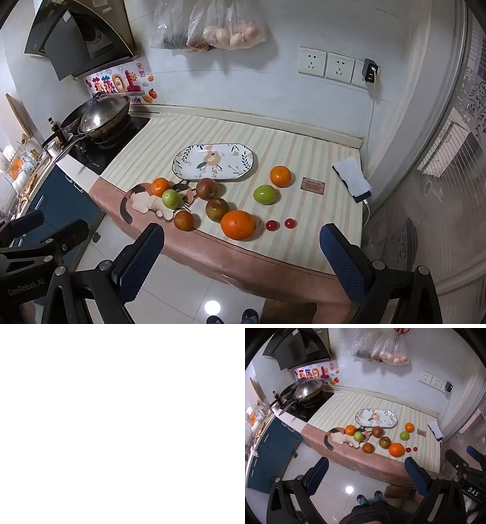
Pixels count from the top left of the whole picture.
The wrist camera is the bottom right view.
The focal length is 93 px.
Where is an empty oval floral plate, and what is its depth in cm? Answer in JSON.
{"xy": [376, 418], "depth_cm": 62.8}
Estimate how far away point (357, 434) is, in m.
0.495
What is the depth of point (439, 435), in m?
0.533
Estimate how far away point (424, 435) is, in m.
0.555
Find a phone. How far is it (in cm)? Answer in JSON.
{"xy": [439, 439], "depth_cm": 52.2}
